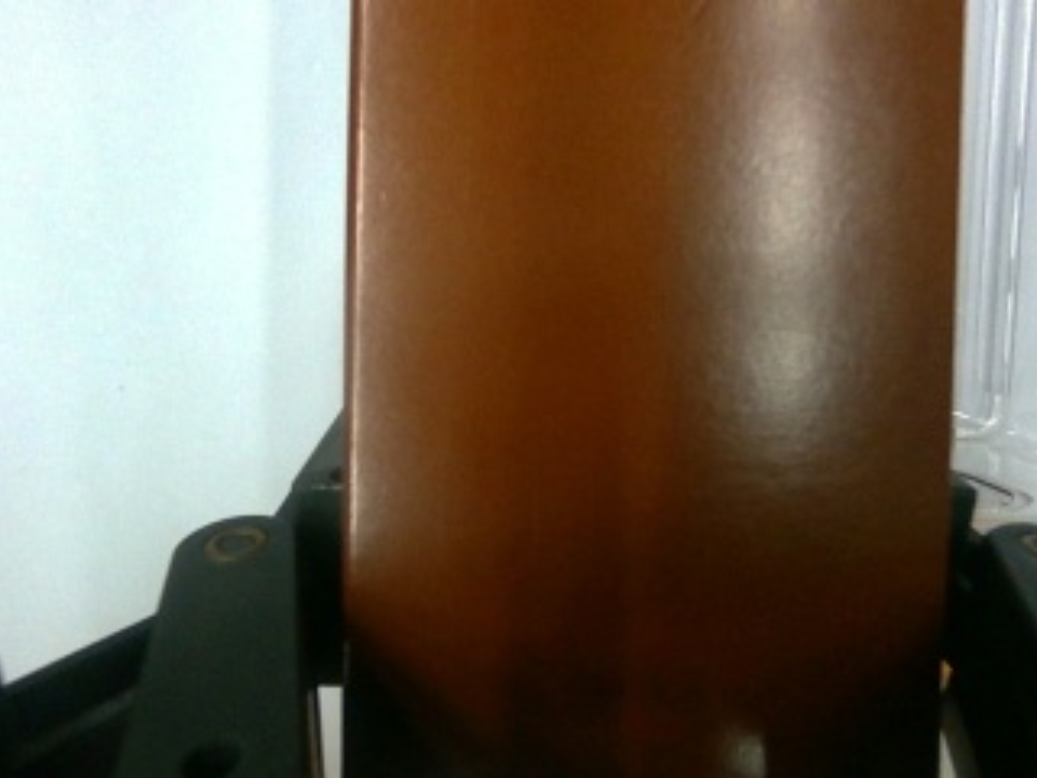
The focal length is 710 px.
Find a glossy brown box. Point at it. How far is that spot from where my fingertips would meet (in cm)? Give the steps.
Where the fingertips would meet: pixel (582, 429), depth ≈ 11.2 cm
Glossy brown box: pixel (656, 173), depth ≈ 6.7 cm
Ahead = object depth − fingertip depth = 6.7 − 11.2 = -4.5 cm
Right of the fingertips ≈ 0.3 cm
Down from the fingertips ≈ -2.7 cm
Straight-line distance = √(ahead² + right² + down²) = √((-4.5)² + 0.3² + (-2.7)²) = 5.3 cm
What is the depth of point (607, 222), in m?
0.07
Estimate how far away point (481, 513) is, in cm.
7.0
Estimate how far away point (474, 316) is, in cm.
6.9
